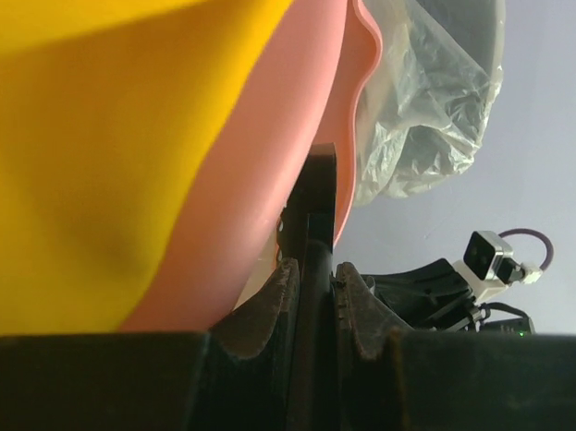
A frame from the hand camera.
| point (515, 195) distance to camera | 822 millimetres |
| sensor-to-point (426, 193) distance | 854 millimetres |
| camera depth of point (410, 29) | 317 millimetres |
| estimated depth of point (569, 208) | 807 millimetres |
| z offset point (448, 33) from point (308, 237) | 158 millimetres |
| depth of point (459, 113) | 342 millimetres |
